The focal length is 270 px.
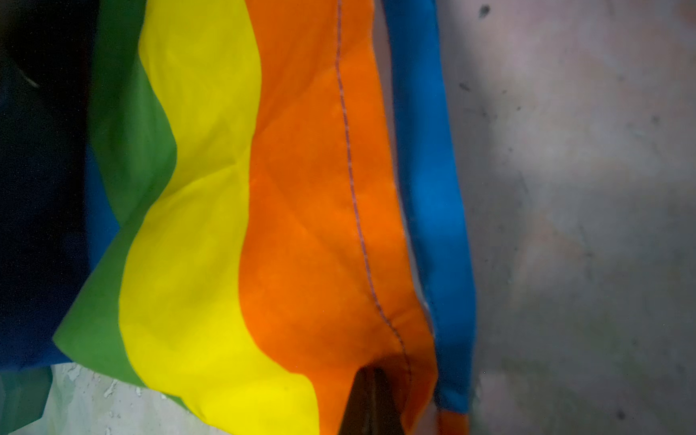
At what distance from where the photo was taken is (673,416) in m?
0.056

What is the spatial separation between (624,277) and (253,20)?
13.8 centimetres

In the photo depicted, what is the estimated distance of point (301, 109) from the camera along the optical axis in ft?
0.319

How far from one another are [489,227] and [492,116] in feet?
0.100

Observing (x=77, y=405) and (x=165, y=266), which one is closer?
(x=165, y=266)

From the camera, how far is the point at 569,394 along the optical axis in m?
0.067

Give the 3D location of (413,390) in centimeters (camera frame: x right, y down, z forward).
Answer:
(2.1, 5.1, 8.3)

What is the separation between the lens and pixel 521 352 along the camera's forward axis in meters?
0.072

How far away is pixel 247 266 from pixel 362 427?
0.223ft

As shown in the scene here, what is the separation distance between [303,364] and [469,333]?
64 millimetres

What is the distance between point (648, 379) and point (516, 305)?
0.102 feet

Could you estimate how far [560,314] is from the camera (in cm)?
6.8

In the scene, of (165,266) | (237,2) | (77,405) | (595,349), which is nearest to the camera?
(595,349)

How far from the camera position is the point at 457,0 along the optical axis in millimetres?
82

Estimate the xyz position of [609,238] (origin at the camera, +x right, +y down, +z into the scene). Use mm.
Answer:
(66, 5, 63)

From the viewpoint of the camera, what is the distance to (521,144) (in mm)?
73

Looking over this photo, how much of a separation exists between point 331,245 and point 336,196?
0.62 inches

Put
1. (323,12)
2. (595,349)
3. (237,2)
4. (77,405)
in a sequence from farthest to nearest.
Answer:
1. (77,405)
2. (237,2)
3. (323,12)
4. (595,349)

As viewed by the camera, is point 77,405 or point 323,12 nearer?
point 323,12

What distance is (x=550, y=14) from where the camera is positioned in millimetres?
70

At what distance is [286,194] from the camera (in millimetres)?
101

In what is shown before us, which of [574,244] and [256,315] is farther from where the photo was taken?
[256,315]

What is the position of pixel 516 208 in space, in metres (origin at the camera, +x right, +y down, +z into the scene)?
(0.048, -0.002, 0.074)
